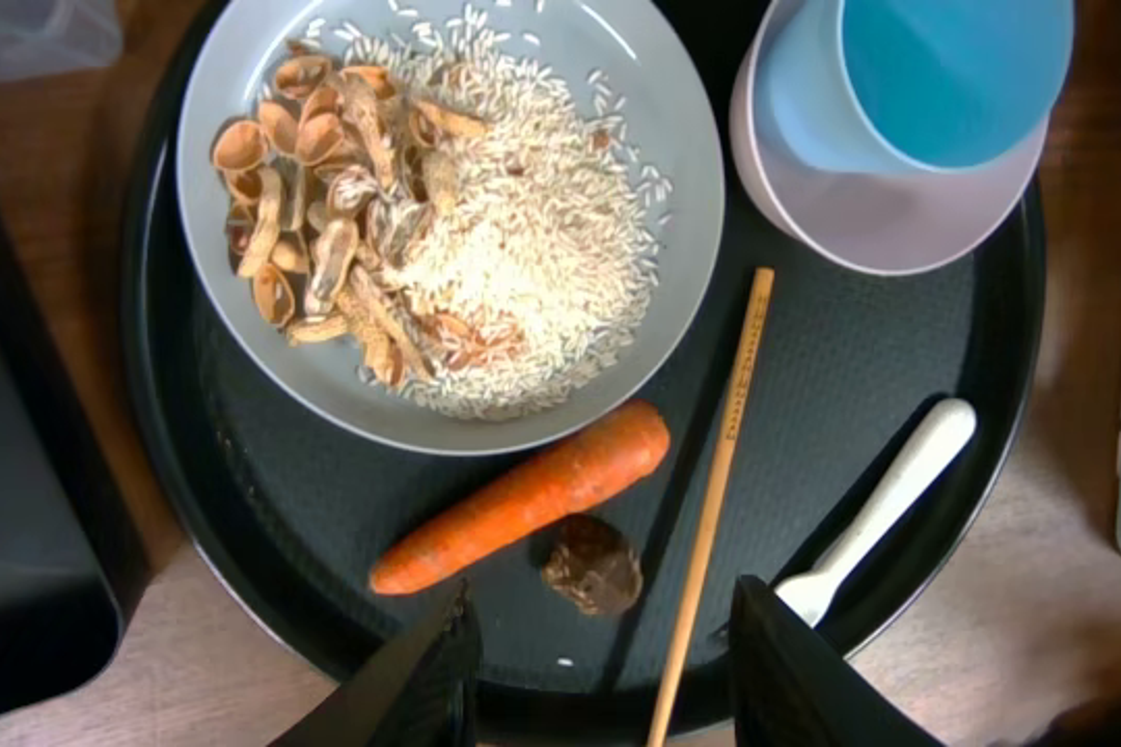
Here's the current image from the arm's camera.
Q: Estimate the brown chunk at pixel (592, 565)'s real width, not how big it looks in the image.
[A] 0.042 m [B] 0.029 m [C] 0.020 m [D] 0.060 m
A: [A] 0.042 m
Q: Which of the pinkish bowl at pixel (858, 231) or the blue cup at pixel (941, 73) is the shorter distance from the camera?
[A] the blue cup [B] the pinkish bowl
A: [A] the blue cup
Q: Depth-wise, which is further back, the carrot at pixel (528, 499) or the white fork at pixel (879, 521)?
[A] the carrot [B] the white fork
A: [B] the white fork
Q: Give me the range from the camera to the white plate at pixel (681, 258).
[A] 0.449 m [B] 0.095 m [C] 0.268 m [D] 0.160 m
A: [C] 0.268 m
